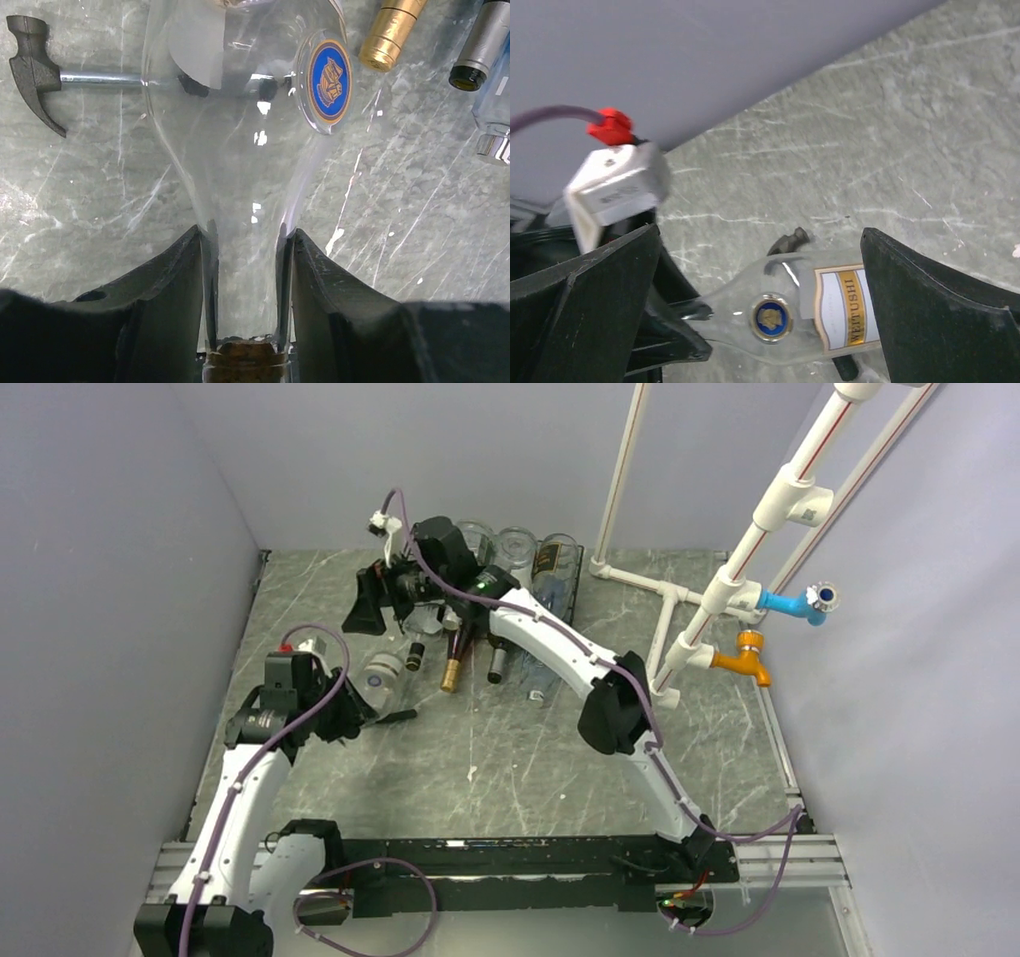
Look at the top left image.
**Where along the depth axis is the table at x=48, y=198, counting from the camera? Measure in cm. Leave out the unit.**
22.8

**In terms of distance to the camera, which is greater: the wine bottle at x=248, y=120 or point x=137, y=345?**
wine bottle at x=248, y=120

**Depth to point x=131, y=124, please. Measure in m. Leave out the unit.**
0.236

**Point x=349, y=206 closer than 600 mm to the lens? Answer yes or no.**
yes

